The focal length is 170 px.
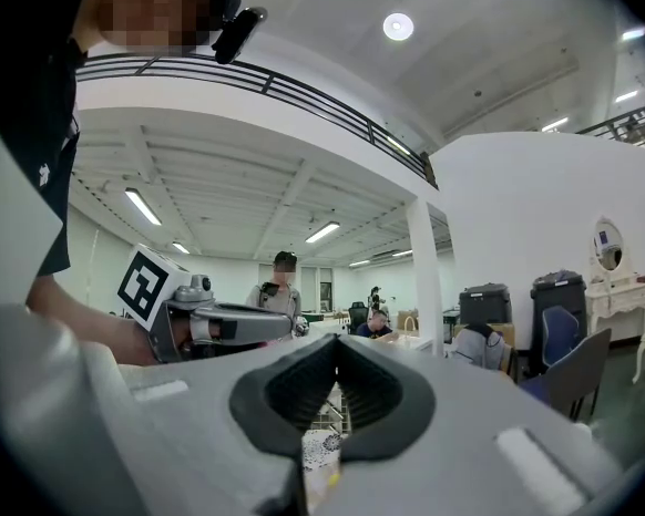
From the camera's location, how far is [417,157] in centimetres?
282.3

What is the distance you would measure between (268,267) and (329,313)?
2933 millimetres

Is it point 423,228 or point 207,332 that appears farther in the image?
point 423,228

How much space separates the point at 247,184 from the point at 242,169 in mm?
301

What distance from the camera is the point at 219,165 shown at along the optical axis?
1.740 metres

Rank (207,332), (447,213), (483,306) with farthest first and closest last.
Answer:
(447,213), (483,306), (207,332)

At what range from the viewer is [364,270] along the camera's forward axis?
6.252 meters

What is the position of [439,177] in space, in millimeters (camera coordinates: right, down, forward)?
(2221, -1548, 2563)

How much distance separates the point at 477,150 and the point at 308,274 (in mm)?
6011

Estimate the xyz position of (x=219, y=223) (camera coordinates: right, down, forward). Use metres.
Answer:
(-2.195, -0.730, 3.258)

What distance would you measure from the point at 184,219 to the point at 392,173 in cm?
397.5

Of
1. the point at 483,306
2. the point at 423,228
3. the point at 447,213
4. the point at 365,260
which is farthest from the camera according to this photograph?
the point at 365,260

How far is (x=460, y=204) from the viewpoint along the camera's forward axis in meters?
2.219

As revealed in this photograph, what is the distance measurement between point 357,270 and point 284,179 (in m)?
4.802

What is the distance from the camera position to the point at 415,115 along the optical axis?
3.302m

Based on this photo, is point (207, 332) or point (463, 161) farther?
point (463, 161)

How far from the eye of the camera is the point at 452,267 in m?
4.132

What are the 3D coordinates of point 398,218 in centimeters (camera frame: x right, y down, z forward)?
(141.4, -73.8, 287.7)

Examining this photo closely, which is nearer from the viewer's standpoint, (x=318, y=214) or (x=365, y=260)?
(x=318, y=214)

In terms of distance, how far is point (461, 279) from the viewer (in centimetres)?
217.7

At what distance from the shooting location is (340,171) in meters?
1.681

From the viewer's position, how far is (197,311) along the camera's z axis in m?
0.135

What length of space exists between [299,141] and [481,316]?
101.22 inches
